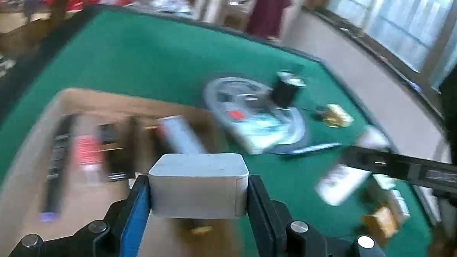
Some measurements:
Is the strip of image to the left of the open cardboard box at (86, 211) wider than the strip to its right?
no

Which side of the frame, left or right, is free of the open cardboard box at (86, 211)?
right

